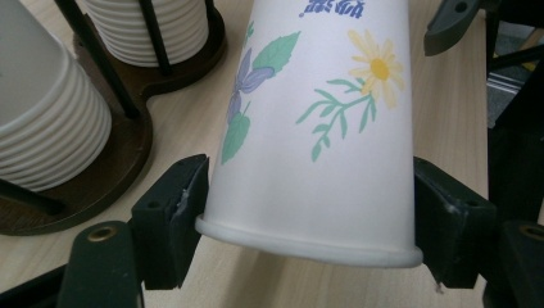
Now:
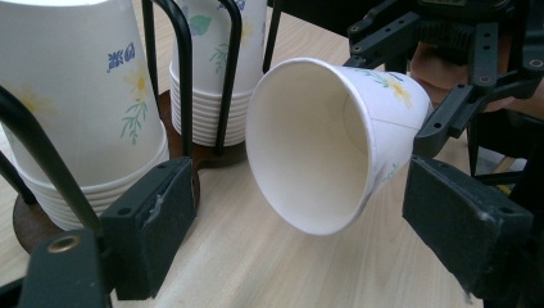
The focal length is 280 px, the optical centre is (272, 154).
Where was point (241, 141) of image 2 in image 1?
[195, 54]
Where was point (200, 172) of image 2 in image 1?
[150, 102]
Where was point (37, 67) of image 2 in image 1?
out of view
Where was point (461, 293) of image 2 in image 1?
hidden
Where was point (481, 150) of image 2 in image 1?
[504, 25]
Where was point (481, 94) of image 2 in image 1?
moved
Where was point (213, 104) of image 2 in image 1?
[133, 8]
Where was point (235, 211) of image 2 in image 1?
[196, 137]
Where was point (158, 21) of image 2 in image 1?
out of view
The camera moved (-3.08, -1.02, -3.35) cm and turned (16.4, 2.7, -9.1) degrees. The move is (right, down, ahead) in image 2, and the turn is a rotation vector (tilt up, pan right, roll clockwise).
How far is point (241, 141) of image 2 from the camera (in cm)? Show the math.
Same point in image 1: (195, 54)
Lens distortion: small
Corrected for the turn = (195, 54) rotated by (-16.4, -2.7, 9.1) degrees = (196, 126)
Shift in x = 196 - 241 = -45 px
Pixels from centre = 196 - 272 = -76 px
Depth = (focal length * move right - pixels from centre * move ahead) / shift = (280 * (-3.08) - (-76) * (-3.35)) / (-45) = (-862.4 - 254.6) / (-45) = -1117 / (-45) = 24.8 cm
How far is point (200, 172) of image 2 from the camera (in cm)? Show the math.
Same point in image 1: (150, 102)
Lens distortion: small
Corrected for the turn = (150, 102) rotated by (-16.4, -2.7, 9.1) degrees = (140, 163)
Shift in x = 140 - 200 = -60 px
Pixels from centre = 140 - 272 = -132 px
Depth = (focal length * move right - pixels from centre * move ahead) / shift = (280 * (-3.08) - (-132) * (-3.35)) / (-60) = (-862.4 - 442.2) / (-60) = -1304.6 / (-60) = 21.7 cm
